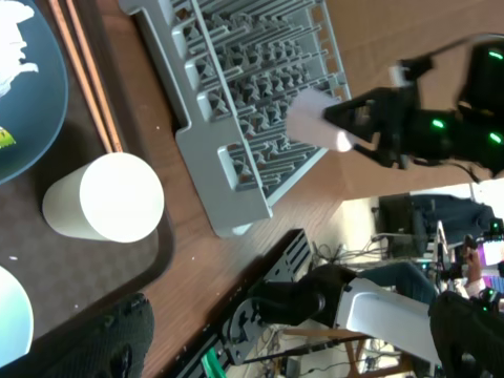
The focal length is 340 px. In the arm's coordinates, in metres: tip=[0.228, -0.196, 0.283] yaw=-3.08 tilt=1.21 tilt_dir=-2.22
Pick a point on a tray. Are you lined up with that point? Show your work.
Tray: pixel (78, 273)
Spot straight below the gripper: left of the image
Error right in the image ≈ 0.099 m
Error up in the image ≈ 0.029 m
Image right, in the arm's axes = (cos(yaw), sin(yaw)) = (cos(-3.08), sin(-3.08)) = (-0.998, -0.062)
Image up, in the arm's axes = (-sin(yaw), cos(yaw)) = (0.062, -0.998)
Move = error right × image right + error up × image up = 0.099 × (-0.998, -0.062) + 0.029 × (0.062, -0.998) = (-0.097, -0.035) m
New position = tip + move = (0.228, -0.196) + (-0.097, -0.035) = (0.131, -0.231) m
Distance to move = √((-0.097)² + (-0.035)²) = 0.103 m
Lined up (within 0.02 m)? 0.103 ≥ 0.02, so no
